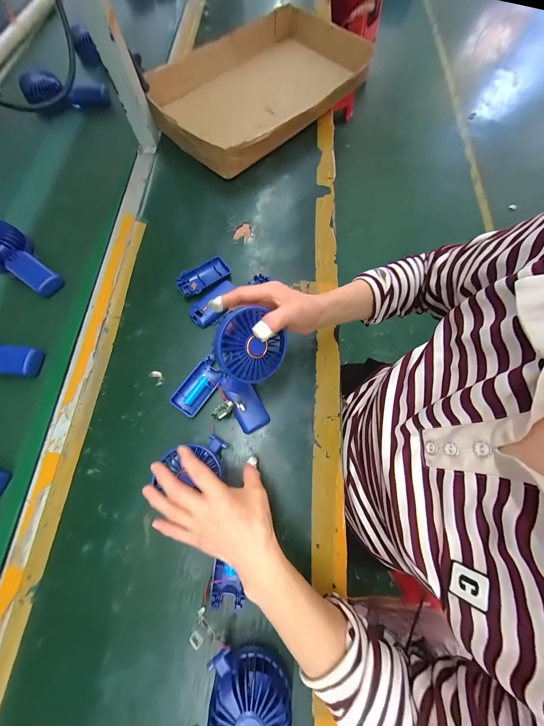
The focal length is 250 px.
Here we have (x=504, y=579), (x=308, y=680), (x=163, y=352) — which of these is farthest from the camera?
(x=163, y=352)

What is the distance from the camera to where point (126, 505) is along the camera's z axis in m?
0.34

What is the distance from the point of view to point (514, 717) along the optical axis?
6.25 inches

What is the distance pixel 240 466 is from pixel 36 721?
0.32 metres

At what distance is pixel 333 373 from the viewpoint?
403 mm

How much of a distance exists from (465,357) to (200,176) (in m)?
0.64

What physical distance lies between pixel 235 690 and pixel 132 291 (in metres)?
0.55

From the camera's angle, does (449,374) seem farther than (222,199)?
No

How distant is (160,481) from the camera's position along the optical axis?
279mm

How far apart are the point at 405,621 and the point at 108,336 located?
79.6cm

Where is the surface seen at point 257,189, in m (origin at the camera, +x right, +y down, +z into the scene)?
(-0.032, -0.390, 0.558)

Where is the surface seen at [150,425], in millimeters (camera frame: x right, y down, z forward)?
(-184, 94, 375)

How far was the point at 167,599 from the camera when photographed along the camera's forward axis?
0.31 metres

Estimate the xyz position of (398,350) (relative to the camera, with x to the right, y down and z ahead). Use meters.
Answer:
(0.635, -0.061, 1.249)

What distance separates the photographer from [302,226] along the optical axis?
553mm

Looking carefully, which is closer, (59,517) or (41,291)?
(59,517)

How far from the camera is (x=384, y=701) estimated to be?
21.6 centimetres

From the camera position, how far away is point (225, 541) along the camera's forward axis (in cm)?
24.8

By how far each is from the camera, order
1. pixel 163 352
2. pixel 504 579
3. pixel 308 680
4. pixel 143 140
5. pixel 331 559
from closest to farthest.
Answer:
pixel 504 579 → pixel 308 680 → pixel 331 559 → pixel 163 352 → pixel 143 140

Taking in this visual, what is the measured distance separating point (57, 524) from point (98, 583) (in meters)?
0.09

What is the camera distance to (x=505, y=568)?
172mm

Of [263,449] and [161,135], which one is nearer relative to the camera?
[263,449]

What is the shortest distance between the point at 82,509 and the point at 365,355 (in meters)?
1.22
